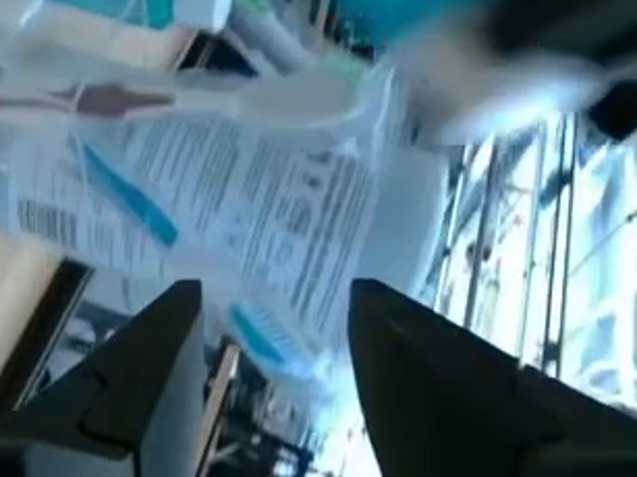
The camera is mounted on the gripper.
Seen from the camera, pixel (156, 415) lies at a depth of 0.064 metres.
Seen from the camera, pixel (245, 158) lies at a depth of 0.295 metres.
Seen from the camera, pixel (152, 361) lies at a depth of 0.074 metres.
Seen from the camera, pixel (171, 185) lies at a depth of 0.292 metres.
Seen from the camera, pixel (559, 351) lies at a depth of 4.117 metres.
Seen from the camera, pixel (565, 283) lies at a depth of 4.223 metres.
